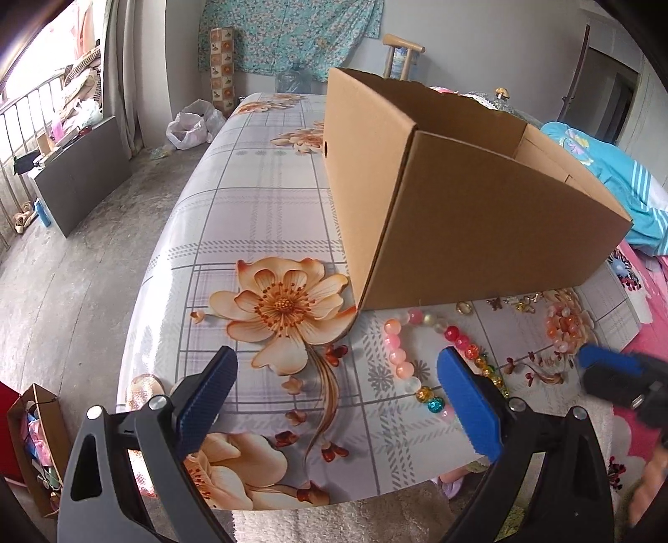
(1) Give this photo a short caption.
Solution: Gripper view of beaded bracelets and an open box
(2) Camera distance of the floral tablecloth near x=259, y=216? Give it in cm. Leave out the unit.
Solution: 20.4
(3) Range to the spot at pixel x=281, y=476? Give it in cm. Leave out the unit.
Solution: 9.6
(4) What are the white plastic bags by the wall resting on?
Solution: The grey floor
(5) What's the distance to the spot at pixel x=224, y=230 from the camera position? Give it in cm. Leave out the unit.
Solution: 18.8
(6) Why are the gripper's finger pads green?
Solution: They're blue, not green.
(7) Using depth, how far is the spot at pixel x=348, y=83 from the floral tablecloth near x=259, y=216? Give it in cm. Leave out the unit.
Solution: 12.8
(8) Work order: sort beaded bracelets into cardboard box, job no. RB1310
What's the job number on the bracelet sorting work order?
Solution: The job number is RB1310.
